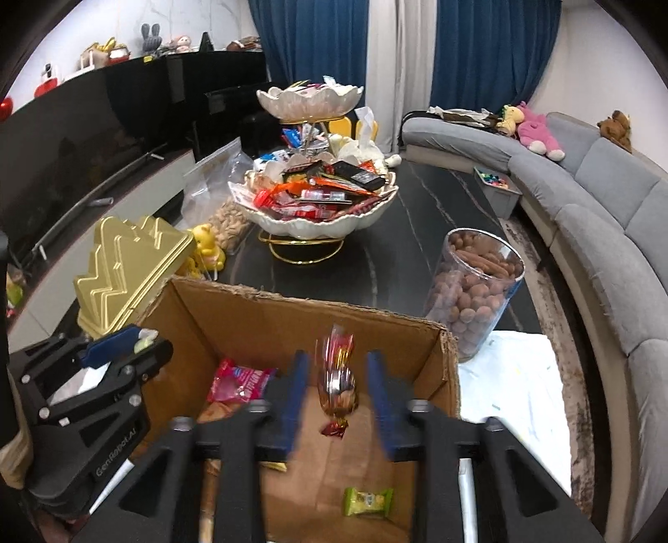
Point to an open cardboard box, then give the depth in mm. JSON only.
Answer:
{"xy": [259, 318], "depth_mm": 200}

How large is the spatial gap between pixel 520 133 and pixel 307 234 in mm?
2269

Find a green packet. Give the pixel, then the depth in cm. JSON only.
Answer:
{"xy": [368, 501], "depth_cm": 17.7}

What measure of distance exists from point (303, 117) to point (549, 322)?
112.7cm

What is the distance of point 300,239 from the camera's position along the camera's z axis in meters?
0.368

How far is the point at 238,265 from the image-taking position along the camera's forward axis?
1.449ft

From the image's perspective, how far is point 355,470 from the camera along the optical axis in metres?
0.210

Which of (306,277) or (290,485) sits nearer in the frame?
(290,485)

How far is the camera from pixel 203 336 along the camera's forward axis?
0.251 metres

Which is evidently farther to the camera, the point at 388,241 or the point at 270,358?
the point at 388,241

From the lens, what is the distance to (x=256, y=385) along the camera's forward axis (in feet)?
0.801

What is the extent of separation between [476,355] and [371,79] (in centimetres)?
236.3

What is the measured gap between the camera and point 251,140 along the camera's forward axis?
1.631 metres

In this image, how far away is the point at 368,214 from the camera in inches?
13.99

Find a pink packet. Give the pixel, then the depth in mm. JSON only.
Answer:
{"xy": [240, 380], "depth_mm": 247}

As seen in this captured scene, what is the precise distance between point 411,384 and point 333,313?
11.2 cm

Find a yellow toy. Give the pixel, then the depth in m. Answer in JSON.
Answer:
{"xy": [207, 247], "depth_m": 0.395}

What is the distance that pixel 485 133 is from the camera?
4.499ft

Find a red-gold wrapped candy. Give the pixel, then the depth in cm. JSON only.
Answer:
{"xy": [337, 386], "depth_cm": 11.0}

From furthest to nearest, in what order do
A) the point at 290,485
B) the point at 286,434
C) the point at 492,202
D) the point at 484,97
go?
the point at 484,97 > the point at 492,202 > the point at 290,485 > the point at 286,434

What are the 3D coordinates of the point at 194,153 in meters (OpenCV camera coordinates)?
(-0.918, -0.860, 1.298)

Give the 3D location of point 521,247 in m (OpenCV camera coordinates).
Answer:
(1.017, -0.222, 1.156)

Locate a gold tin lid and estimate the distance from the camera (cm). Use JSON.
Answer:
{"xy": [130, 267], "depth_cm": 24.0}
